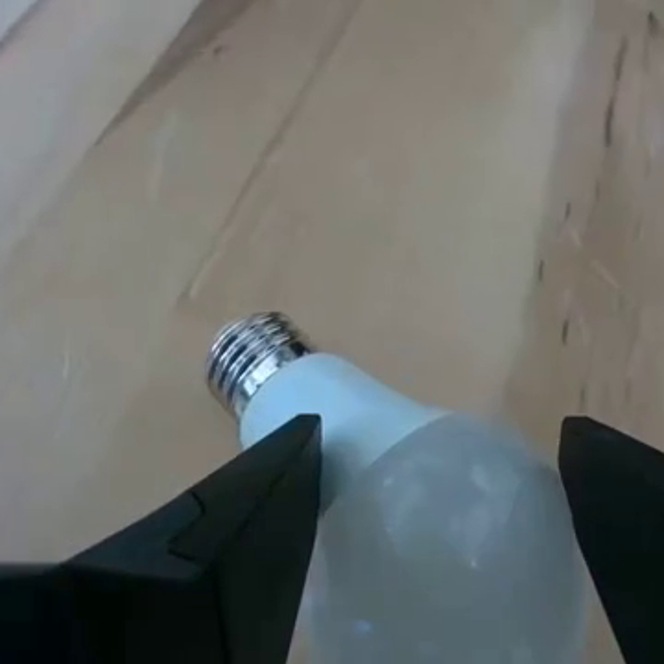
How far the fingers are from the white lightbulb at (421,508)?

13 mm

